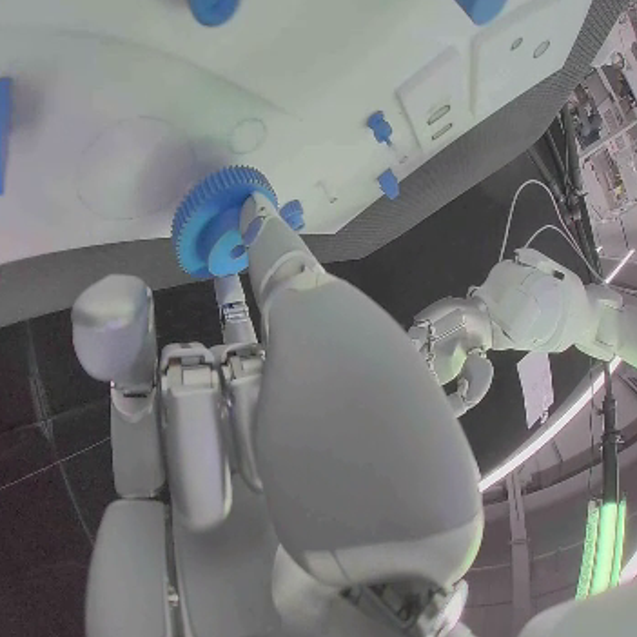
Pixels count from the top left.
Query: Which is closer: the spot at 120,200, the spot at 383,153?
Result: The spot at 120,200.
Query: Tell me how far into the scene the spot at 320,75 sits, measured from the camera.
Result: 0.10 meters.
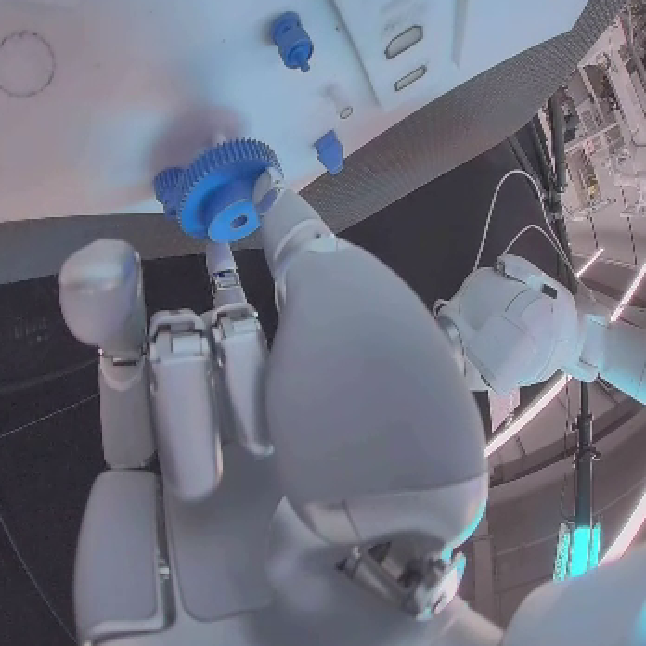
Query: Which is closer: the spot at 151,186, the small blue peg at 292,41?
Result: The small blue peg at 292,41.
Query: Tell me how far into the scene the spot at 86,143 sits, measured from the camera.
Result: 0.07 meters.
